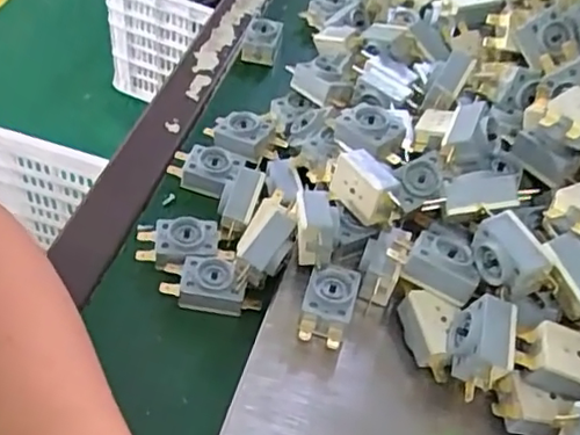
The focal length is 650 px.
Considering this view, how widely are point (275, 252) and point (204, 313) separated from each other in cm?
5.9

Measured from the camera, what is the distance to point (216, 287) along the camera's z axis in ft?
1.19

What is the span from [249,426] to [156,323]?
9.2 centimetres

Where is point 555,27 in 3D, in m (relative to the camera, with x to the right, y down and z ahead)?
(0.170, -0.121, 0.444)

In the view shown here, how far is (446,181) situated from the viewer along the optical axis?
371 mm

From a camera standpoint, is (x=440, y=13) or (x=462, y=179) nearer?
(x=462, y=179)

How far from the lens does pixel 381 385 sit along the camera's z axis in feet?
1.09

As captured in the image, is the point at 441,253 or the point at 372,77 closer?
the point at 441,253

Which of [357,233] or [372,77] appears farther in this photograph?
[372,77]

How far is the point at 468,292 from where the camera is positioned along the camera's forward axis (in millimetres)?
338

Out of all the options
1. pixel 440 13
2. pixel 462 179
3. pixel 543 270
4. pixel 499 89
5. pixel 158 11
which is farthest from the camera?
pixel 158 11

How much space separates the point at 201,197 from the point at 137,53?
1.34m

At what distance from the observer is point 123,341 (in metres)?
0.36

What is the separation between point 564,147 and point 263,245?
6.65 inches

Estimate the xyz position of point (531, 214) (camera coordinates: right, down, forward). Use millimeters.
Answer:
(127, -1, 357)

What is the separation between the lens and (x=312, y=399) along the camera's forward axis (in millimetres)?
321

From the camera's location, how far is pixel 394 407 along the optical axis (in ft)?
1.08

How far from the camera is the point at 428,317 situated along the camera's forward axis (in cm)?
33.9

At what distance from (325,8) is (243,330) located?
0.32 metres

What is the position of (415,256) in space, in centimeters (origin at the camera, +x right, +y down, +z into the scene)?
(6.5, 2.1, 34.4)

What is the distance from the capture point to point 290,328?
1.128ft

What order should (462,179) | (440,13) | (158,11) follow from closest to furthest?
(462,179) → (440,13) → (158,11)

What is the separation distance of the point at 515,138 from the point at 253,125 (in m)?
0.16
